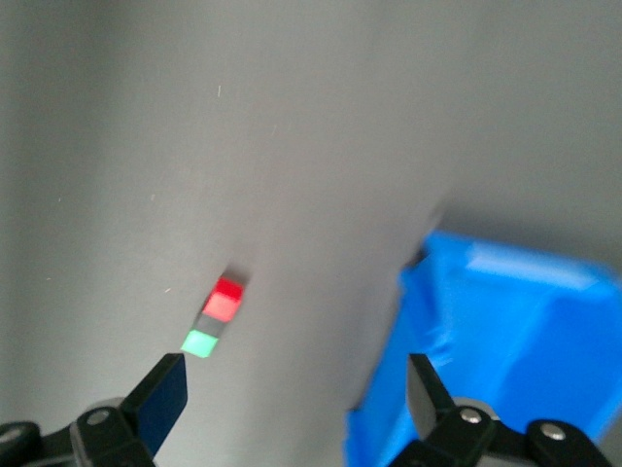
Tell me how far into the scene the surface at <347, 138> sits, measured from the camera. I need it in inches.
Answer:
16.9 in or so.
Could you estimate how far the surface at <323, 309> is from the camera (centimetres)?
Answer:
That's 52.5 cm.
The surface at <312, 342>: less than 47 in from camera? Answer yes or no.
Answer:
Yes
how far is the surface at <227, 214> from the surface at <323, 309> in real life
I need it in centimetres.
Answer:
18.7 cm
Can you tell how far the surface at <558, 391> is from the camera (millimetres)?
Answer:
Roughly 501 mm from the viewpoint.
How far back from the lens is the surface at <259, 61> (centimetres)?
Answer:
39.0 cm or so.
